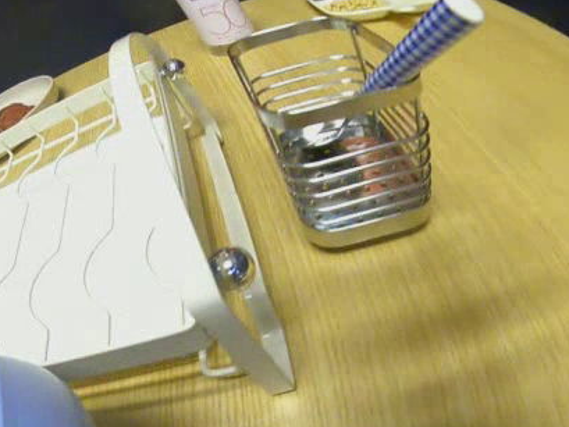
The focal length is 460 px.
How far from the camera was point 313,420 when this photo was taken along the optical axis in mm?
182

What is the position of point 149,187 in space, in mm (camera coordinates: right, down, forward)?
(-39, -9, 130)

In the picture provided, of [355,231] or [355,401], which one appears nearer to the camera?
[355,401]

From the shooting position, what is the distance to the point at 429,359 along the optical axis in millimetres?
192

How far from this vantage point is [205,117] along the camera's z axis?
1.090 feet

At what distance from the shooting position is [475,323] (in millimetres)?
199

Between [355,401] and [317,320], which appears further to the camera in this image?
[317,320]

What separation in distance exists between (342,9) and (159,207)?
1.447ft

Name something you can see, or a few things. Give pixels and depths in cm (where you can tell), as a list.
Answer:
- checked-handled spoon (426,39)
- white dish rack (29,269): 29.9 cm
- wire basket (349,171)
- wooden tabletop (516,351)

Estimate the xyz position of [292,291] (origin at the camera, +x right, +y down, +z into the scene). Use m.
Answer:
(0.005, 0.045, 0.235)

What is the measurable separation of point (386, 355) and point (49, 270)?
240mm

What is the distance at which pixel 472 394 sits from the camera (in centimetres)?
17.5

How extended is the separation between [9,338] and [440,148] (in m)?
0.328

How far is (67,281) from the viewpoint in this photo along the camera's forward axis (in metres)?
0.283

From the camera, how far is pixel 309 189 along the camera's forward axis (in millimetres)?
217

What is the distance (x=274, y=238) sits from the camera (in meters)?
0.265

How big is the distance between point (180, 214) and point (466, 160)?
21.8 centimetres

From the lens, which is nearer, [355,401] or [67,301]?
[355,401]
